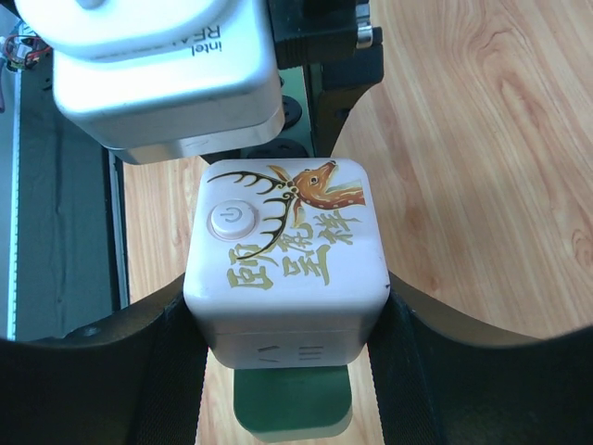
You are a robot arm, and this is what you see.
Find the difference in distance from the camera, the spot at pixel x=388, y=133 versus the spot at pixel x=166, y=80. I need it in centimetres. No need to be exact. Just the number.
Answer: 23
Find the difference in distance from the camera, the spot at pixel x=342, y=136 versus the spot at pixel x=99, y=140. I need it in centimetres. No need to be exact. Just the number.
Answer: 23
Find the difference in distance from the camera, the spot at pixel x=403, y=105 versus the spot at pixel x=238, y=250. I need it in centimetres. No need to be exact. Just the number.
Answer: 20
Would you say the spot at pixel x=47, y=141 lies more than 20cm from where the camera is? Yes or no?
Answer: yes
From the spot at pixel x=47, y=141, how far is the spot at pixel x=403, y=105, in centimetres? No need to be exact. Just the number.
Answer: 40
